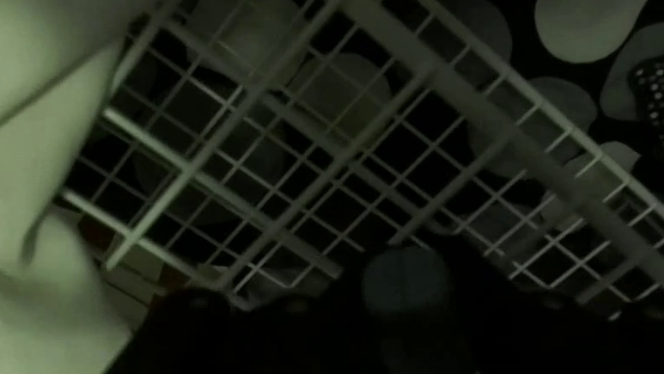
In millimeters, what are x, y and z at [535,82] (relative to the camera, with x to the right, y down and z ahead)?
(154, -79, 493)

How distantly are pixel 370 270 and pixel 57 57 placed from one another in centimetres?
8.0

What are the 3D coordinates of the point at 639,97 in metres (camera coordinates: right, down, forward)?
(0.228, -0.066, 0.487)

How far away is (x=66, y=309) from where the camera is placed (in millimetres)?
171

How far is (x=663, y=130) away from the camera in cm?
48.2

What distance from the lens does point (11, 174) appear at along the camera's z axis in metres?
0.141

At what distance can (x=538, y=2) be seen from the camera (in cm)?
46.2

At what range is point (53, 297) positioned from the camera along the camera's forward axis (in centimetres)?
16.9

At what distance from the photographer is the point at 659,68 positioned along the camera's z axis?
1.551 feet

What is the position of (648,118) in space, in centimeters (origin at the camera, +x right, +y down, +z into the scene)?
(23.7, -5.1, 49.1)

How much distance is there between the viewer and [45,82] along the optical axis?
12.4 centimetres

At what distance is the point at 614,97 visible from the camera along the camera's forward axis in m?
0.501

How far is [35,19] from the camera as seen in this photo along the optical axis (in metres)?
0.116
